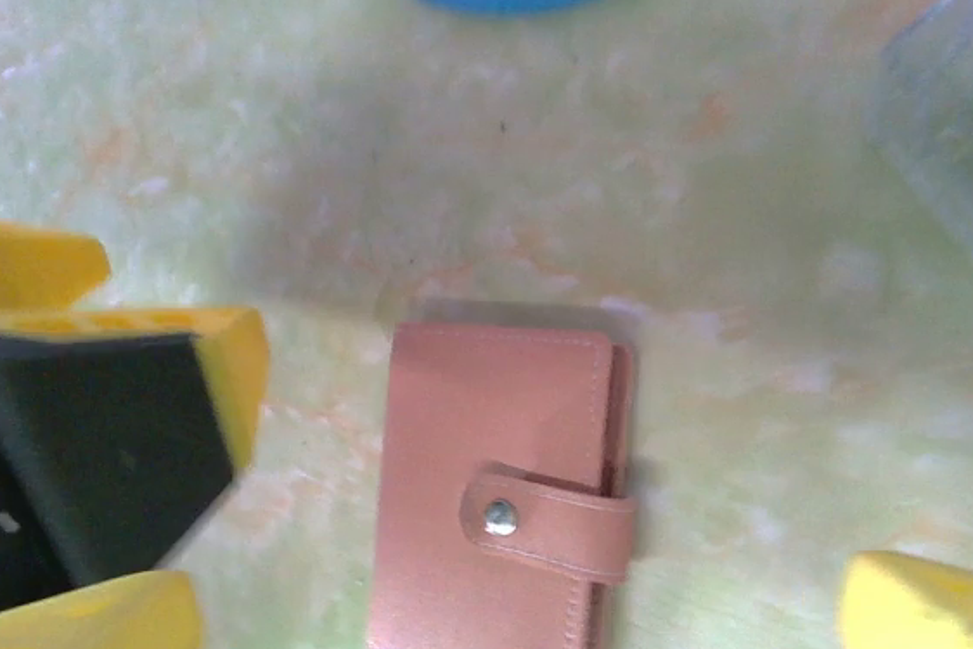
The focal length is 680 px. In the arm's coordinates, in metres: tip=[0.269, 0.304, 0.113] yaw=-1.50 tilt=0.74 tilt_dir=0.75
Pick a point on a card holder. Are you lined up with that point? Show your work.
Card holder: at (492, 521)
Going straight down, the gripper lands at: (704, 503)
Offset right in the picture ≈ -0.053 m
Offset up in the picture ≈ -0.004 m
Picture right, in the arm's axes = (cos(yaw), sin(yaw)) = (cos(-1.50), sin(-1.50)) = (0.071, -0.997)
Picture up, in the arm's axes = (-sin(yaw), cos(yaw)) = (0.997, 0.071)
Move = offset right × picture right + offset up × picture up = -0.053 × (0.071, -0.997) + (-0.004) × (0.997, 0.071) = (-0.008, 0.053) m
New position = tip + move = (0.269, 0.304) + (-0.008, 0.053) = (0.261, 0.357) m
Length of the move = √((-0.008)² + 0.053²) = 0.054 m
Lined up (within 0.02 m)? 0.054 ≥ 0.02, so no
